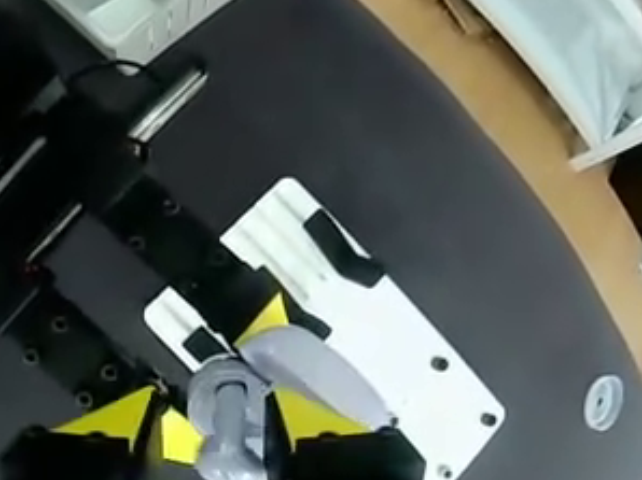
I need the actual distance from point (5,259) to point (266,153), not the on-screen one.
27.6 centimetres

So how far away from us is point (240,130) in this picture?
36.1 centimetres

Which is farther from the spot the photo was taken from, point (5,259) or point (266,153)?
point (266,153)

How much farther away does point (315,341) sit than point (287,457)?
3.6 centimetres

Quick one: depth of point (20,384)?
28.2 centimetres

